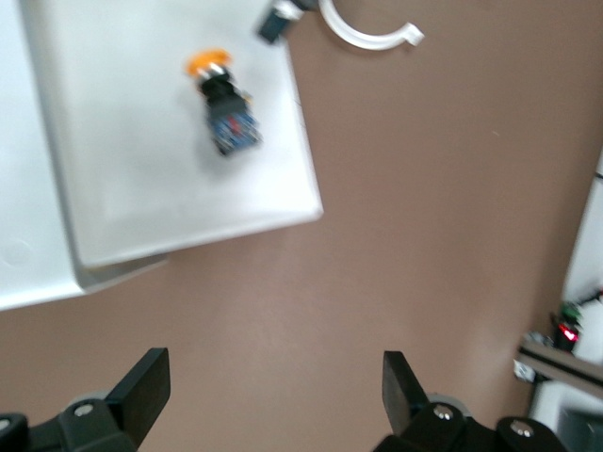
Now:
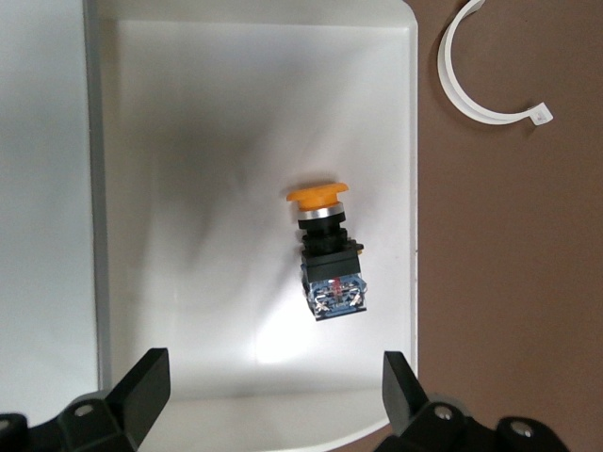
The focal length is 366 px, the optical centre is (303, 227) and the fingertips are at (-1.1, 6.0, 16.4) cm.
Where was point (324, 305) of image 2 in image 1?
[228, 141]
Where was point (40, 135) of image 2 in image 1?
out of view
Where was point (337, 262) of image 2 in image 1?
[230, 103]
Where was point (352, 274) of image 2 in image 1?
[246, 115]
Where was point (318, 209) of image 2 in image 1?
[208, 68]
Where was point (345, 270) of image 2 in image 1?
[238, 110]
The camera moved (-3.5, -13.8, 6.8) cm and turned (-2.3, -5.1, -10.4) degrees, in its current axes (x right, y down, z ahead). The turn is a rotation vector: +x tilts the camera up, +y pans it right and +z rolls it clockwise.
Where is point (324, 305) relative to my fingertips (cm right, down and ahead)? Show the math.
In image 1: (228, 141)
Lens distortion: small
With the camera's turn undone = (228, 141) rotated by (2.3, 5.1, 10.4) degrees = (279, 117)
Shift in y = 117 − 305 = -188 px
Pixels from centre = 117 − 227 = -110 px
Depth = (focal length × move down − pixels from centre × move ahead) ÷ shift = (366 × (-13.8) − (-110) × 6.8) ÷ (-188) = (-5050.8 − (-748)) ÷ (-188) = -4302.8 ÷ (-188) = 22.9 cm
Right of the camera = (x − centre x) × depth ÷ focal length = (324 − 303) × 22.9 ÷ 366 = 1.3 cm
Down from the camera = (y − centre y) × depth ÷ focal length = (305 − 227) × 22.9 ÷ 366 = 4.9 cm
Offset = (right, down, depth) − fingertips = (1.3, 4.9, 22.9) − (-1.1, 6.0, 16.4) = (2.4, -1.1, 6.5) cm
Between the fingers? no
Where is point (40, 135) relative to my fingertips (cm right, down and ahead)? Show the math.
In image 1: out of view, so can't triangulate
Estimated depth ≈ 19.8 cm
Right of the camera ≈ -14.4 cm
Down from the camera ≈ -5.1 cm
Offset = (right, down, depth) − fingertips = (-14.4, -5.1, 19.8) − (-1.1, 6.0, 16.4) = (-13.3, -11.1, 3.4) cm
Between the fingers? no
